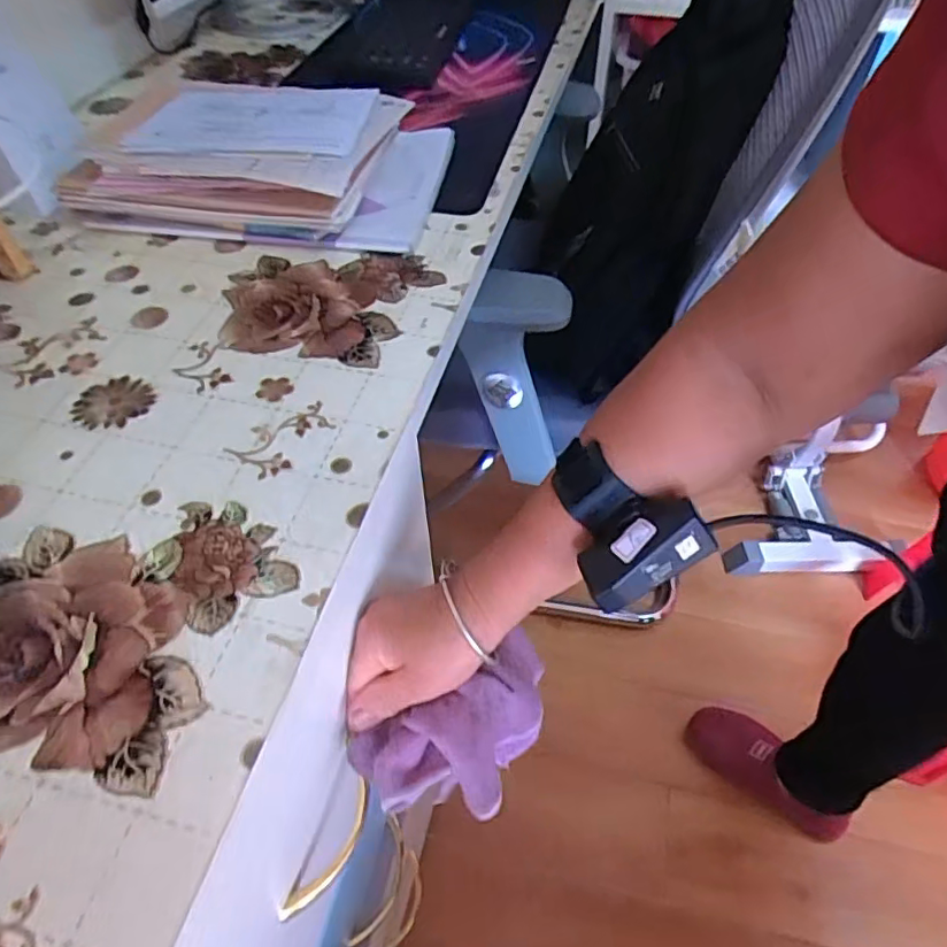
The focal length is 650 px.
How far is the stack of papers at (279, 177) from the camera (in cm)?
60.1
